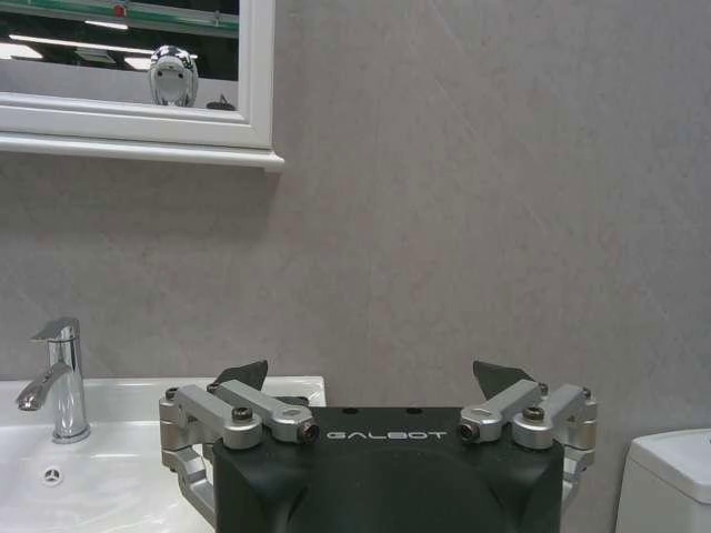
What is the distance between the camera and point (161, 127)?
Answer: 576 mm
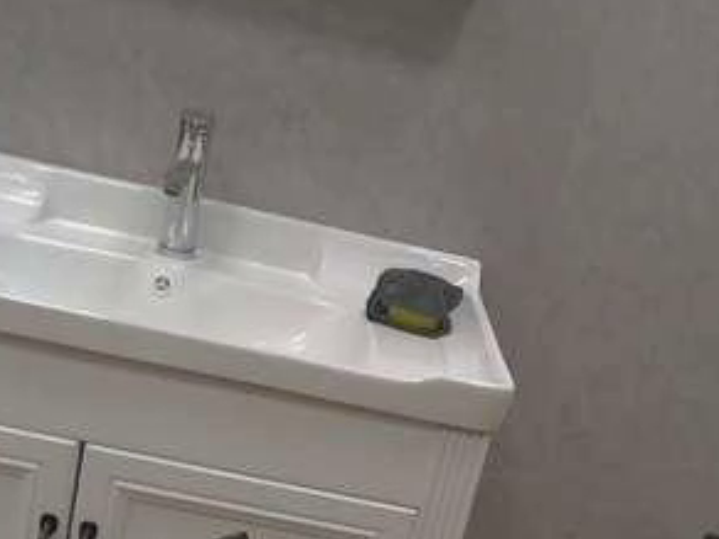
What is the distance between the camera and point (62, 102)?
Answer: 1284 mm
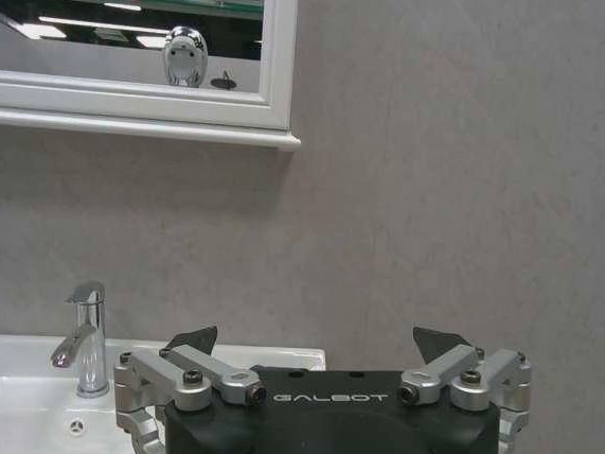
What is the distance between the camera and point (25, 393)?
Answer: 658 mm
